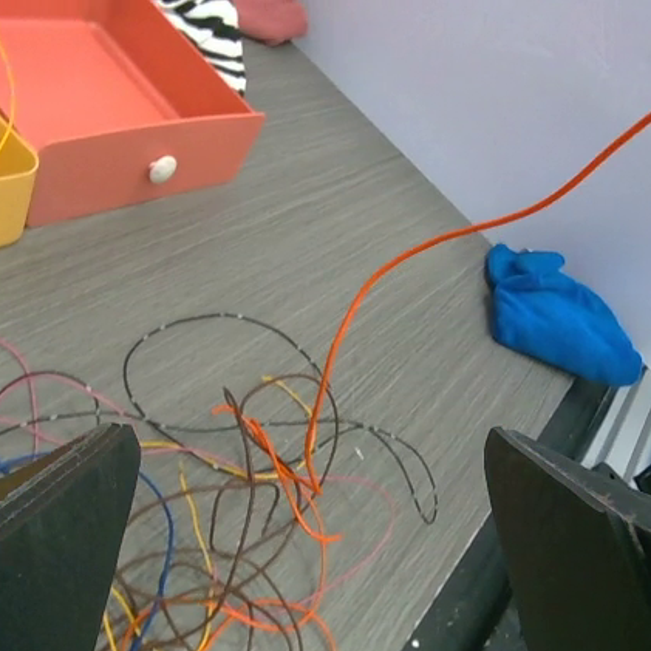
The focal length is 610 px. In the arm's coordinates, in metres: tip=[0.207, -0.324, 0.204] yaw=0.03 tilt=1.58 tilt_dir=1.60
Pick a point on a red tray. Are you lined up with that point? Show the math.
Red tray: pixel (118, 96)
Going straight down, the gripper lands at: (126, 647)
Error right in the image ~ -0.093 m
Error up in the image ~ 0.401 m
Image right, in the arm's axes = (cos(yaw), sin(yaw)) = (cos(0.03), sin(0.03)) = (1.000, 0.030)
Image up, in the arm's axes = (-sin(yaw), cos(yaw)) = (-0.030, 1.000)
Move = error right * image right + error up * image up = -0.093 * (1.000, 0.030) + 0.401 * (-0.030, 1.000) = (-0.105, 0.398) m
New position = tip + move = (0.207, -0.324) + (-0.105, 0.398) = (0.102, 0.074) m
Length of the move = sqrt((-0.105)**2 + 0.398**2) = 0.412 m
Lined up (within 0.02 m)? 0.412 >= 0.02, so no
